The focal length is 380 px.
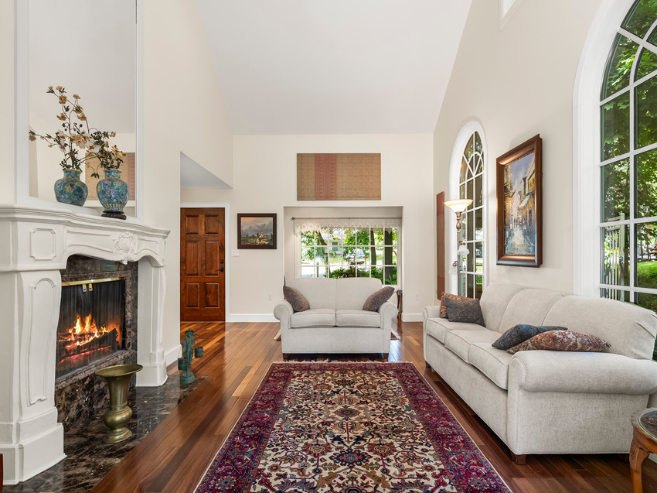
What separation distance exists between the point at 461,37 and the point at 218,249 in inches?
191

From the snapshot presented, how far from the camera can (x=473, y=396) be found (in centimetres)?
257

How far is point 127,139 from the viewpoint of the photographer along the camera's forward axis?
3198mm

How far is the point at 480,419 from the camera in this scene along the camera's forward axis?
2649 millimetres

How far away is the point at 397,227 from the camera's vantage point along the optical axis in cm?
730

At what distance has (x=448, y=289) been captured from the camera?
561 cm

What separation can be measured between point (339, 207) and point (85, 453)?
5.64 metres

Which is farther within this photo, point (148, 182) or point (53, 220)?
point (148, 182)

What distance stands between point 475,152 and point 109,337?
178 inches

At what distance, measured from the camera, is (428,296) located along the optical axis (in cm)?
654

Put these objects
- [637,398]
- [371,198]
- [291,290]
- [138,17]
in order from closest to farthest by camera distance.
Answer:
[637,398], [138,17], [291,290], [371,198]

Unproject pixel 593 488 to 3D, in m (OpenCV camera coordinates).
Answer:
(1.31, 1.19, 1.82)

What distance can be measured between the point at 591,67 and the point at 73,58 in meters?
3.50

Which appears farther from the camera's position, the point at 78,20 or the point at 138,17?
the point at 138,17

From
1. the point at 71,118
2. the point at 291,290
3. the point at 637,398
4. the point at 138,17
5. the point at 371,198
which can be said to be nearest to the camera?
the point at 637,398

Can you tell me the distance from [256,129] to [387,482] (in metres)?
5.88

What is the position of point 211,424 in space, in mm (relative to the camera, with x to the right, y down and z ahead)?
(-803, 1225, 2601)

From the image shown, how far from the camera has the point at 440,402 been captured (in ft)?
9.54

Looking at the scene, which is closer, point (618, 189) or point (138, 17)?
point (618, 189)

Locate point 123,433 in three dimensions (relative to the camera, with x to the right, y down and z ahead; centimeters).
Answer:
(-130, 119, 240)

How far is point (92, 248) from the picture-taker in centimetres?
253

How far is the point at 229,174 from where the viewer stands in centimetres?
645

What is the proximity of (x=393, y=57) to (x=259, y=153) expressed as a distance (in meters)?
2.67
